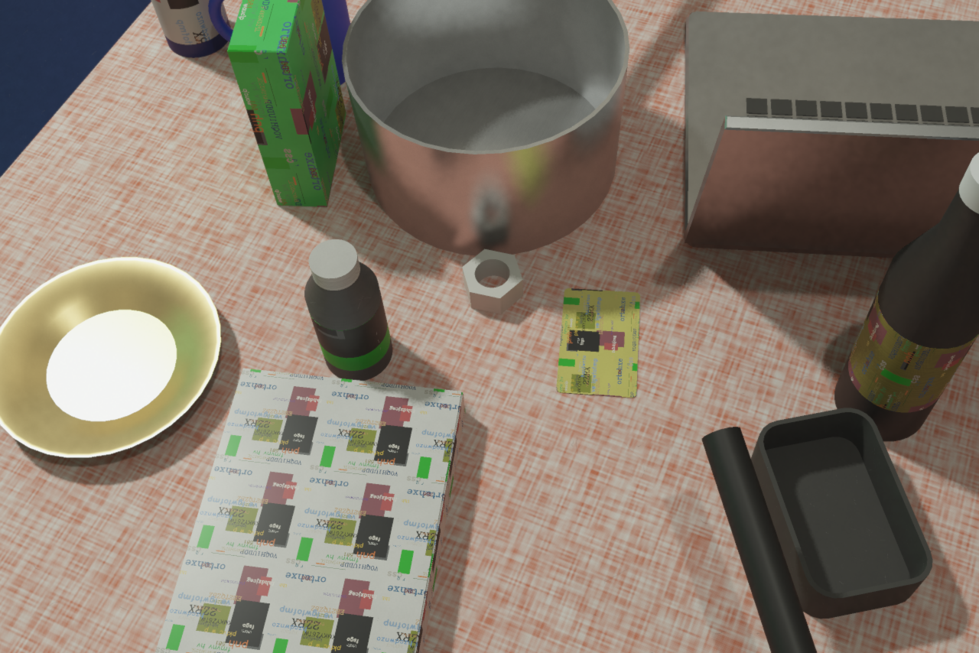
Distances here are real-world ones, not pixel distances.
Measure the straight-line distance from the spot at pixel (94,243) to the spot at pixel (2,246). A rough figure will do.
~7 cm
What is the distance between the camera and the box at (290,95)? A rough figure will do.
~74 cm
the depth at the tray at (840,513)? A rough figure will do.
~68 cm
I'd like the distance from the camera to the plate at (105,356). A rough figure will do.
~77 cm
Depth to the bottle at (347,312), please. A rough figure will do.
~69 cm
